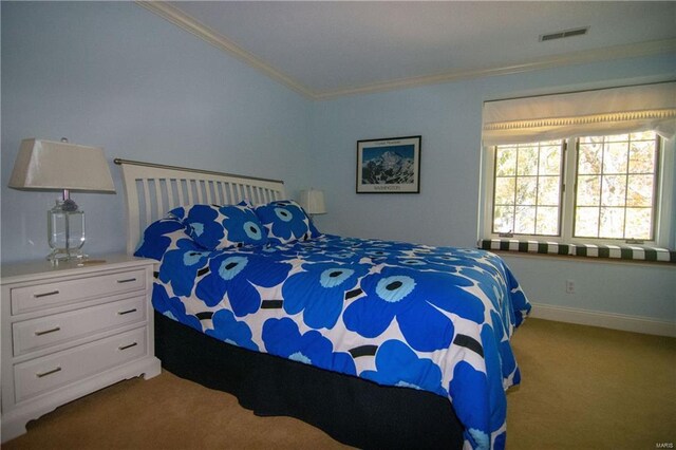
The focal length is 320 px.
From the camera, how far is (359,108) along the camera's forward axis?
3.85m

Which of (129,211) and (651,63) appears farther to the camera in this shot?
(651,63)

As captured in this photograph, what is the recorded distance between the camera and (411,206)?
3637 mm

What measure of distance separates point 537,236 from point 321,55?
2.79 meters

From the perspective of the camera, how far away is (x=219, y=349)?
5.67ft

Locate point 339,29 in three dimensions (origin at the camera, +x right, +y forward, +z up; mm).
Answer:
(13, 2547, 1546)

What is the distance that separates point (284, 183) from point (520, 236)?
8.56 feet

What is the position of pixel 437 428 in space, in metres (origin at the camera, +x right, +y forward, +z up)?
(0.37, 1.19, -0.75)

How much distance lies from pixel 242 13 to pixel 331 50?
0.83 m

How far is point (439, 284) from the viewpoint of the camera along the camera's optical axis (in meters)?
1.30

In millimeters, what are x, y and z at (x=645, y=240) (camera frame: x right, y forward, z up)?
(2811, 2947, -140)

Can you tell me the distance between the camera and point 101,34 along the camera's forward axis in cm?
202

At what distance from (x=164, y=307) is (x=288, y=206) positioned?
1259 mm

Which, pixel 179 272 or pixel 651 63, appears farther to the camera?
pixel 651 63

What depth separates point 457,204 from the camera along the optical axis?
342cm

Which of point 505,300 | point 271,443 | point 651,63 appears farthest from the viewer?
point 651,63

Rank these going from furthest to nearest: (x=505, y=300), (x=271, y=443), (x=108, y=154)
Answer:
(x=108, y=154), (x=505, y=300), (x=271, y=443)

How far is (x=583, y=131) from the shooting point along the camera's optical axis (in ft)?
9.77

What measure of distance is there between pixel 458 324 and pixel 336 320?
0.48m

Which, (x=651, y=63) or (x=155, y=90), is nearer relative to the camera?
(x=155, y=90)

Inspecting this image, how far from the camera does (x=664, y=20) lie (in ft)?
7.80

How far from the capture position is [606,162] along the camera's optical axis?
304 centimetres

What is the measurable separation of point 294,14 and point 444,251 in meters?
2.02
